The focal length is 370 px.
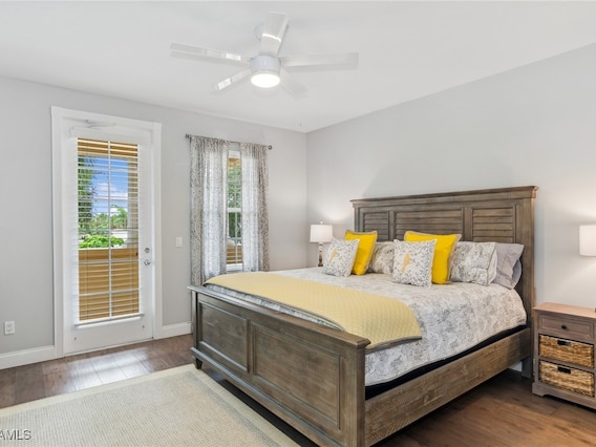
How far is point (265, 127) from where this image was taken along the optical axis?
519cm

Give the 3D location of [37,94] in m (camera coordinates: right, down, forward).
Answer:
(-2.51, -1.24, 3.55)

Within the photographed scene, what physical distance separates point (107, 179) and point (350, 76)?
2.73 metres

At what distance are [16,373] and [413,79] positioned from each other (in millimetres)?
4522

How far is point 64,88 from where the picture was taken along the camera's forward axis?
368cm

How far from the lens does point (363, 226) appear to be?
4670 millimetres

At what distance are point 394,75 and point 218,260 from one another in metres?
2.90

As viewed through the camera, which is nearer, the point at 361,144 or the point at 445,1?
the point at 445,1

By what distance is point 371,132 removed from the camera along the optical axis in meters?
4.66

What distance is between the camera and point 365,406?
1.91 m

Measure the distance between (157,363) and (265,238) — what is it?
82.8 inches

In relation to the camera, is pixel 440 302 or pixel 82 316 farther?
pixel 82 316

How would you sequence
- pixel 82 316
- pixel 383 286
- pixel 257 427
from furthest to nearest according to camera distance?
1. pixel 82 316
2. pixel 383 286
3. pixel 257 427

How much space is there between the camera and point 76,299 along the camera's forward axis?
379 centimetres

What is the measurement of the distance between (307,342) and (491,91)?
115 inches

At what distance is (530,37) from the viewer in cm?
276

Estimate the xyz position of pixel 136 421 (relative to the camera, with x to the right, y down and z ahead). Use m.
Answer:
(-1.09, 1.34, 2.50)

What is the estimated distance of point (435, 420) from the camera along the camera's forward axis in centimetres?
252

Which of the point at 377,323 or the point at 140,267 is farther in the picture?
the point at 140,267

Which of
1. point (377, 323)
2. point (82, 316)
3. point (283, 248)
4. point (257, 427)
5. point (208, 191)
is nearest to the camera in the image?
point (377, 323)

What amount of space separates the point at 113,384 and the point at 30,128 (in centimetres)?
251

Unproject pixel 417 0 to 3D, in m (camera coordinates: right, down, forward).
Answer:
(0.73, -1.37, 2.29)

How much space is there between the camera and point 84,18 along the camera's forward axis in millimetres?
2451
